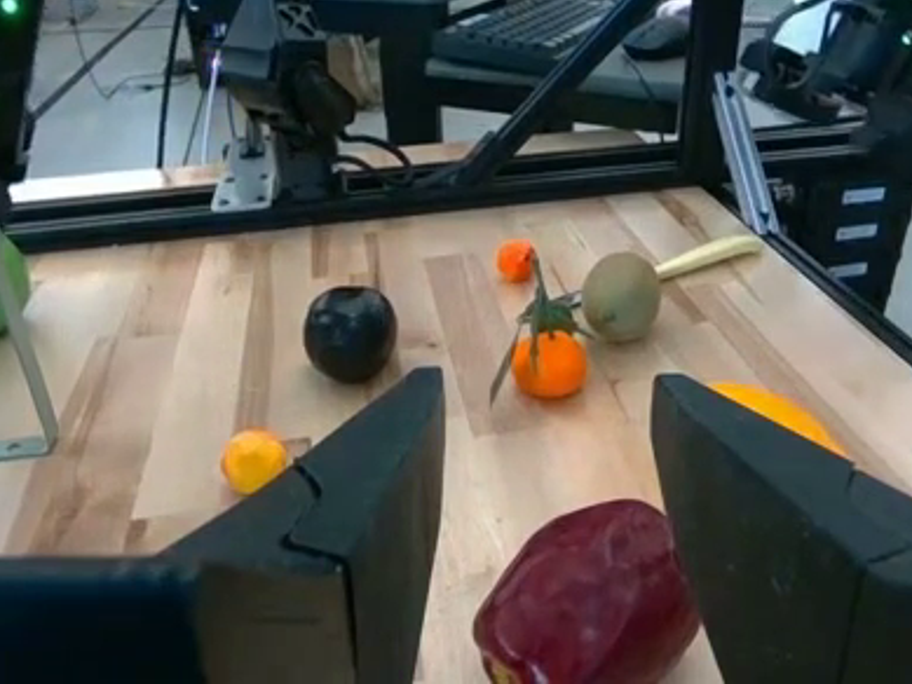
Let's figure out how wide the brown kiwi-like fruit at column 622, row 284 is. In mm, please. Digits only.
Answer: 49
Range to the brown kiwi-like fruit at column 622, row 284, in mm? Digits only.
Answer: 483
Along the viewing direction, how far away is the maroon fruit at column 584, row 621, in mm? Digits only.
Answer: 256
